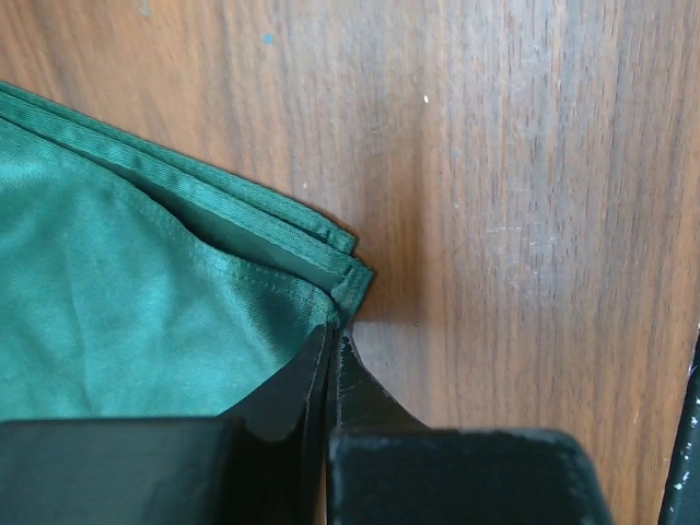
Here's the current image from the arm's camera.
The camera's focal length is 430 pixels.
**Question:** What distance is the spot at pixel (532, 123) from the camera at?
**Answer:** Approximately 12.8cm

**Question:** Any idea how far the spot at pixel (532, 123) is from the spot at pixel (303, 38)?
**Answer:** Approximately 7.5cm

**Question:** How much distance separates the camera from the spot at pixel (362, 163)?
**Answer:** Approximately 14.1cm

**Question:** Give me the depth of the spot at pixel (444, 233).
**Answer:** Approximately 14.4cm

**Question:** farther from camera: the spot at pixel (303, 38) than the spot at pixel (54, 441)? Reply YES or NO.
**Answer:** YES

**Question:** What is the true 3D distance from the spot at pixel (444, 233) to the spot at pixel (656, 299)?
**Answer:** Approximately 7.3cm

**Question:** the camera and the spot at pixel (656, 299) more than 7cm apart? Reply YES or NO.
**Answer:** YES

**Question:** depth of the spot at pixel (196, 163)
**Answer:** Approximately 14.9cm

